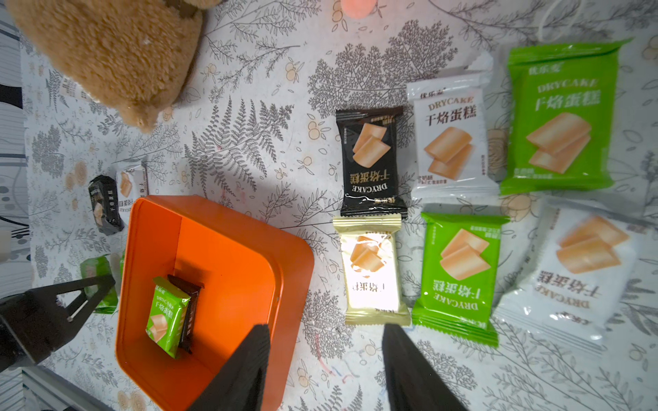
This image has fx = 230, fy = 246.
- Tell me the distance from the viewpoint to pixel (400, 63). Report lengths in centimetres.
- 18.2 cm
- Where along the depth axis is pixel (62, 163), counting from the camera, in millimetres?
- 407 mm
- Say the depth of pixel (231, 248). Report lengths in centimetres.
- 25.7 cm
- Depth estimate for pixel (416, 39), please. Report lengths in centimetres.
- 17.7 cm
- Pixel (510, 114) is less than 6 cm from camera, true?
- no
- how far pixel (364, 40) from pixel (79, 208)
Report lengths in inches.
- 20.1 in
